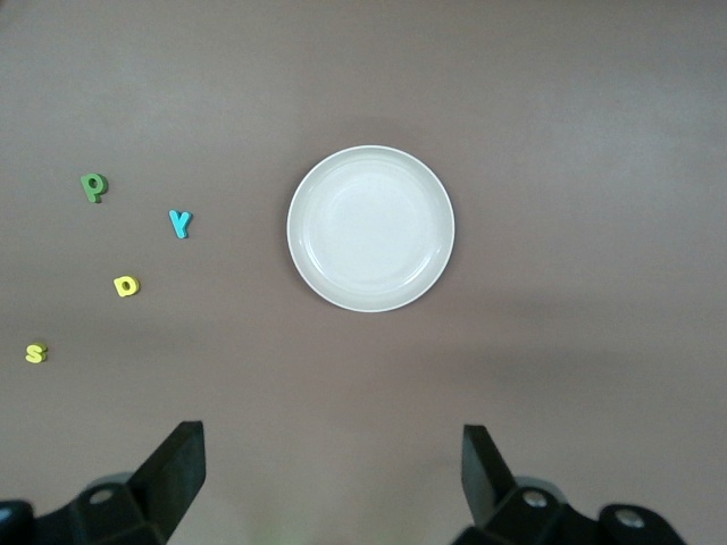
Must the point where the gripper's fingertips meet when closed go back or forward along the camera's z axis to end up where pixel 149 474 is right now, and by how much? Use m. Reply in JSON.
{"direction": "back", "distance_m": 0.048}

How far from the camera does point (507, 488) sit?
0.11 m

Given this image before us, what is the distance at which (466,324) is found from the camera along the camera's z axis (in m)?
0.57

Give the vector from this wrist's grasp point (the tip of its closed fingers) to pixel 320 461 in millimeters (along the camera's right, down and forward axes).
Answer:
(-52, 200, 443)

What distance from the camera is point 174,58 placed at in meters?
0.50

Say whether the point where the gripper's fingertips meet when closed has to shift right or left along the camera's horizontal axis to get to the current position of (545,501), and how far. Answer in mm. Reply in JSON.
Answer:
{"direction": "right", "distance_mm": 53}

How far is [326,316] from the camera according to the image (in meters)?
0.56

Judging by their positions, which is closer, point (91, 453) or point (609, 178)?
point (609, 178)

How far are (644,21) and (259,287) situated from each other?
55.3cm

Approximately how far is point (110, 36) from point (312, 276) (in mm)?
357

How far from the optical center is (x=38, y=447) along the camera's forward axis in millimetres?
597

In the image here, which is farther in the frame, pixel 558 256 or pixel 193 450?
pixel 558 256

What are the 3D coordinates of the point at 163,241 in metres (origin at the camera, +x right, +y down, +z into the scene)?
(-0.252, -0.041, 0.544)

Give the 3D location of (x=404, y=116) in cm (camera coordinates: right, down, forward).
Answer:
(4.6, -18.7, 51.8)

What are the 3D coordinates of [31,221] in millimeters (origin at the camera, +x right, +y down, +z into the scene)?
(-413, -65, 536)

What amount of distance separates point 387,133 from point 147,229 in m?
0.32

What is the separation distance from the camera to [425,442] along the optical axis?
0.60 meters

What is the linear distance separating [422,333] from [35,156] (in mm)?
519

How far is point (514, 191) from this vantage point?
537 mm

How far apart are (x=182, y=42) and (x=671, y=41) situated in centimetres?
56.5

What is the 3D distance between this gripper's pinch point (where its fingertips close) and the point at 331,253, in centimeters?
39.1

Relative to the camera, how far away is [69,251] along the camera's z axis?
1.787ft

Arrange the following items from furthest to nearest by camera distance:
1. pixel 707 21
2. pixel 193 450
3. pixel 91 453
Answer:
pixel 91 453, pixel 707 21, pixel 193 450

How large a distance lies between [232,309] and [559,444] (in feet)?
1.58

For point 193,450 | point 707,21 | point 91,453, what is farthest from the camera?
point 91,453

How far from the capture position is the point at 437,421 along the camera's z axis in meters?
0.60
